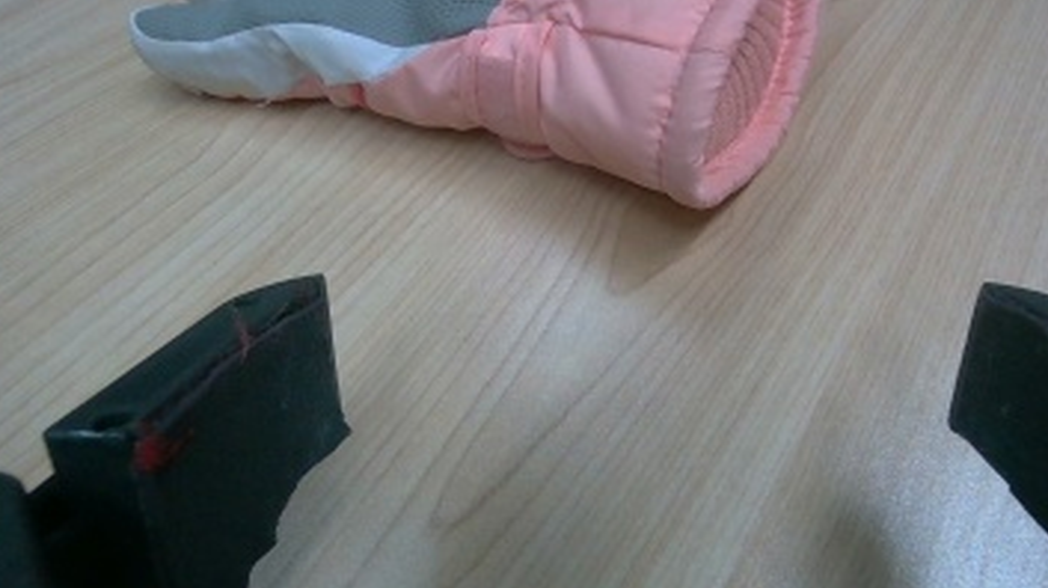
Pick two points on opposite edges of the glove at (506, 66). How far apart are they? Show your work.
Real size: about 18.6 cm
Endpoints: (149, 66), (806, 66)
Apparent size = 806 - 149 = 657 px
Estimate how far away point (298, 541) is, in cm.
11.3
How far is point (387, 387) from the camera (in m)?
0.131
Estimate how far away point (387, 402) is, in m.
0.128
